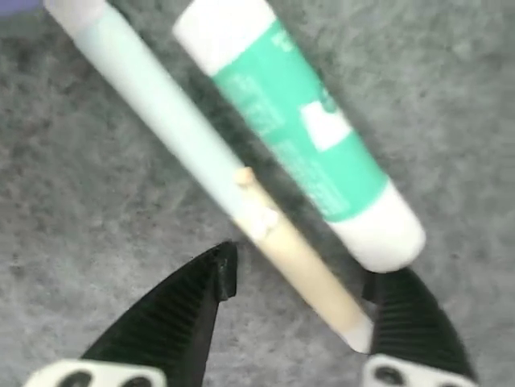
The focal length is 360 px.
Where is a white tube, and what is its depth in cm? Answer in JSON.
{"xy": [106, 39], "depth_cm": 8.9}
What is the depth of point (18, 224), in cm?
12.4
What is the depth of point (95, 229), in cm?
12.5
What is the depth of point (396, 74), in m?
0.101
